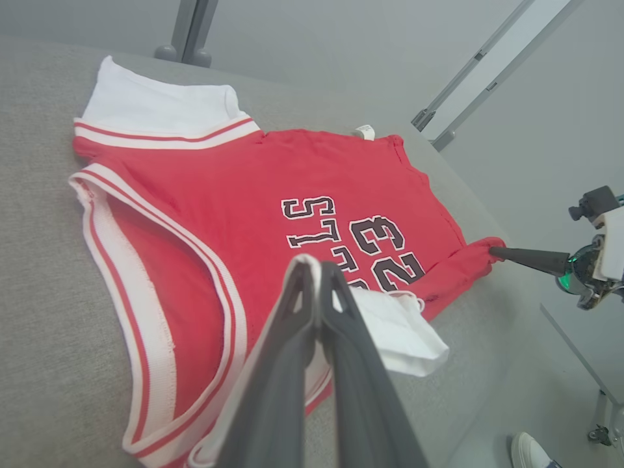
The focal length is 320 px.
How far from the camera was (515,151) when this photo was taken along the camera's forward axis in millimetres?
1065

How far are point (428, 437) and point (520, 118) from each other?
3.767ft

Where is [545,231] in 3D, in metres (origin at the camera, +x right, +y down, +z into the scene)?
(0.781, -0.011, 1.029)

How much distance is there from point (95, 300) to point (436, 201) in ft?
1.339

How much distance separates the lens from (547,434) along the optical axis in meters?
0.833

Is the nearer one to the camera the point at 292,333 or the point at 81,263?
the point at 292,333

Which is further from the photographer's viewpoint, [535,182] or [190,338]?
[535,182]

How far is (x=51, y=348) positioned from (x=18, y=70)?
0.224 meters

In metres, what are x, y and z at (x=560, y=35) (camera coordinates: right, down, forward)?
(0.761, -0.611, 0.940)

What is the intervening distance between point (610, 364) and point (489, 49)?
46.07 inches

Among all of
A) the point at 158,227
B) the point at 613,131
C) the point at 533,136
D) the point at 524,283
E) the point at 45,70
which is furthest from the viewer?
the point at 533,136

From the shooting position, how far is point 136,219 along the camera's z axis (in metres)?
0.205

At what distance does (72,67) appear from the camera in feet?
0.897

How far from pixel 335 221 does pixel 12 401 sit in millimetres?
245

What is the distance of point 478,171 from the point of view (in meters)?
1.165

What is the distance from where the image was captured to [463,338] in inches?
12.76

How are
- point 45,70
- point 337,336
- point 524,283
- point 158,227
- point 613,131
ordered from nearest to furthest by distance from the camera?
1. point 337,336
2. point 158,227
3. point 45,70
4. point 524,283
5. point 613,131

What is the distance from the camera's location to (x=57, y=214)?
18.6 cm

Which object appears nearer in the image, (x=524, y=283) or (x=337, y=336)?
(x=337, y=336)

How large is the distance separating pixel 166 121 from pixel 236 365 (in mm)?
204

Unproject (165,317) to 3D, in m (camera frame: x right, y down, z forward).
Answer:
(-0.083, 0.048, 0.181)

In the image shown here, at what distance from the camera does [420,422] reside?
0.243 meters

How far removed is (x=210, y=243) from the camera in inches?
8.68
